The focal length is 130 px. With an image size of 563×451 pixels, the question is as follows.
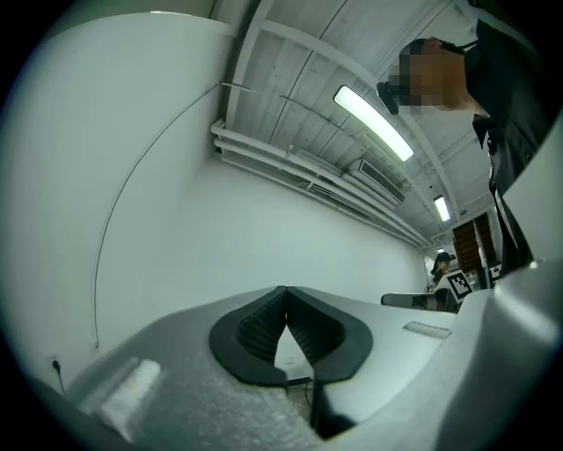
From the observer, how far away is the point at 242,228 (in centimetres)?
139.4

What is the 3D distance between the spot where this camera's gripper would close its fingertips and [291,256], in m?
1.424

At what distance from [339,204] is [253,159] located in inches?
57.24

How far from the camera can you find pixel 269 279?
131.0 cm

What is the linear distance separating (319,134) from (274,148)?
589mm

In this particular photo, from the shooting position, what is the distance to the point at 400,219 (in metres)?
2.045

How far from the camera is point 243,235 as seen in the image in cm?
137.1

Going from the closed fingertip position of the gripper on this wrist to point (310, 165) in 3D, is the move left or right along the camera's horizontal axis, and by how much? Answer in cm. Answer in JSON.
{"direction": "right", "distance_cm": 33.2}

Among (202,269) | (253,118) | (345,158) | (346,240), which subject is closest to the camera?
(202,269)

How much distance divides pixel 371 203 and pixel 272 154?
172.2cm

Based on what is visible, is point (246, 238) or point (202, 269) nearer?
point (202, 269)

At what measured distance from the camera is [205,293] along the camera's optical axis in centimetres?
102.6

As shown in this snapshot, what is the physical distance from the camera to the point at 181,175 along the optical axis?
1.029 m

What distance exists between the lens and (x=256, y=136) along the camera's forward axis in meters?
1.538

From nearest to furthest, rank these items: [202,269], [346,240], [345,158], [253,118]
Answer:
[202,269]
[253,118]
[345,158]
[346,240]

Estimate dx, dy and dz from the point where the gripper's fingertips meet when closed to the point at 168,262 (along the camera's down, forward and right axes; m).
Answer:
(0.285, 0.865, -1.030)

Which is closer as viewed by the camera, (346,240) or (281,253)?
(281,253)

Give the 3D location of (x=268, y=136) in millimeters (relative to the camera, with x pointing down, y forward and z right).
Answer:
(-1128, 1523, -159)

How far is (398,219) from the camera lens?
2.027 meters

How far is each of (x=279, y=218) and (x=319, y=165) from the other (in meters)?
0.876

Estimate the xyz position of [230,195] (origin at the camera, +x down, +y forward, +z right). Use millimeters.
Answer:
(-347, 1474, -594)

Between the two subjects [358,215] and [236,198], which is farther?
[358,215]

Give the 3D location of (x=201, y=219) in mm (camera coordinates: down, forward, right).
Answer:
(-52, 1241, -818)

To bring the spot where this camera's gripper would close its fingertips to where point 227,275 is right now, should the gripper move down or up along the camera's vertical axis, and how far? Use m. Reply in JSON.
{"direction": "down", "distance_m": 0.424}

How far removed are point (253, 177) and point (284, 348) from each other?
202.3cm

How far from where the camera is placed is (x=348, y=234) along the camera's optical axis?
1990 mm

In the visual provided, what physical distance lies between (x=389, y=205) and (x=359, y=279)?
52.44 inches
